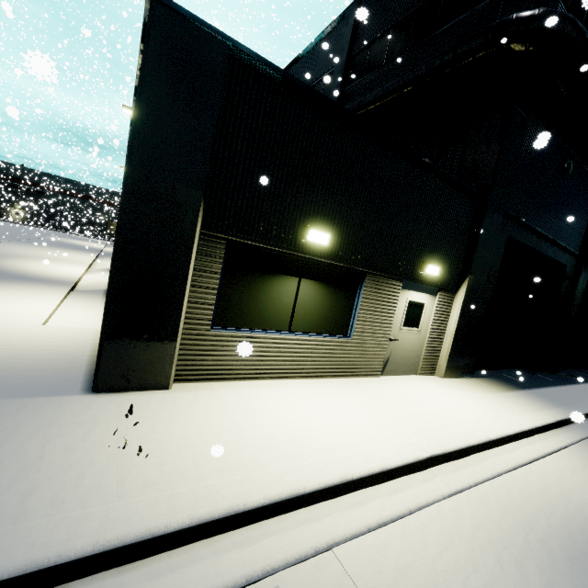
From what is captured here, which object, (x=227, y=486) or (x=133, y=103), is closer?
(x=227, y=486)

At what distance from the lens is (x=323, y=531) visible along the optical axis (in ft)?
8.86

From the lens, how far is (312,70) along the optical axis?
1677 cm

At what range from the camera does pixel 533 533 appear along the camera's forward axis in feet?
11.0

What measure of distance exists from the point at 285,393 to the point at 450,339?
17.6 ft

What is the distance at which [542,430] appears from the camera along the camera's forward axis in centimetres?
616

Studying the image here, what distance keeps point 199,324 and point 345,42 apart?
52.7 ft

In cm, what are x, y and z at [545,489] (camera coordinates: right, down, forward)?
(364, 283, 426)

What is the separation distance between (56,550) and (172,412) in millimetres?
1882

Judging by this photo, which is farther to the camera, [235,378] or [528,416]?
[528,416]

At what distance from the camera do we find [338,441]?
3.90 metres

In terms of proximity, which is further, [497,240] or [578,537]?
[497,240]

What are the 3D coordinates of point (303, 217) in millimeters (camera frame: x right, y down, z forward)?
(171, -1359, 5207)

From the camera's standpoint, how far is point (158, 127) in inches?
145

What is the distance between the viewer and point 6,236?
26.0 metres

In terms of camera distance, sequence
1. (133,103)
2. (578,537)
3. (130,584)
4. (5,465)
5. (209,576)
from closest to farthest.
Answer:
1. (130,584)
2. (209,576)
3. (5,465)
4. (578,537)
5. (133,103)

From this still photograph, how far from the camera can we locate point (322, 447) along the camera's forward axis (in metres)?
3.69

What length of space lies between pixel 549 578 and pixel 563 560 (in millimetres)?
440

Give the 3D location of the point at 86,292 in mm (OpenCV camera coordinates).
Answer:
(-7223, -48, 10250)

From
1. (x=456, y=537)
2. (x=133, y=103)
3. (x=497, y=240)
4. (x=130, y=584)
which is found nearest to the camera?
(x=130, y=584)

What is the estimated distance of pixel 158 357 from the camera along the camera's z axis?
4180mm

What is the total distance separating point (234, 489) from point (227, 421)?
120cm

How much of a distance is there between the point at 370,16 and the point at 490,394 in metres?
15.9
